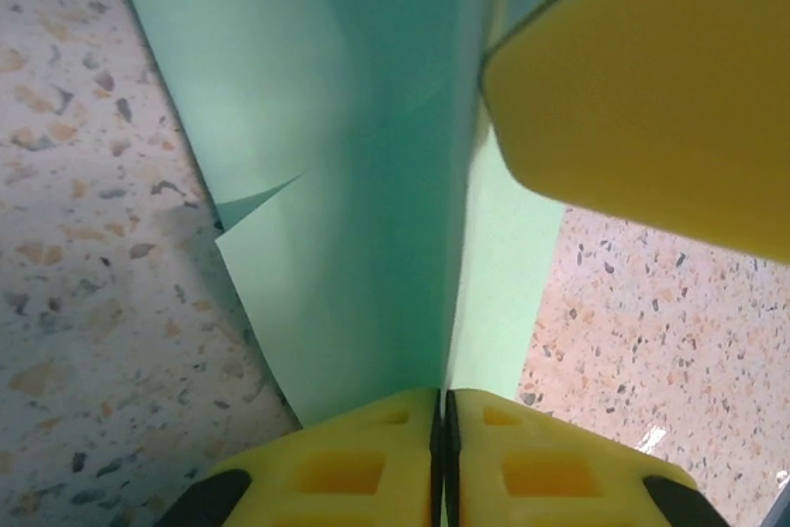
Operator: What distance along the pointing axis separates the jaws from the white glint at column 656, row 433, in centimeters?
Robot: The white glint at column 656, row 433 is 3.6 cm ahead.
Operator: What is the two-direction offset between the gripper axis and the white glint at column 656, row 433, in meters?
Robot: The gripper should go 0.056 m right and 0.044 m down.
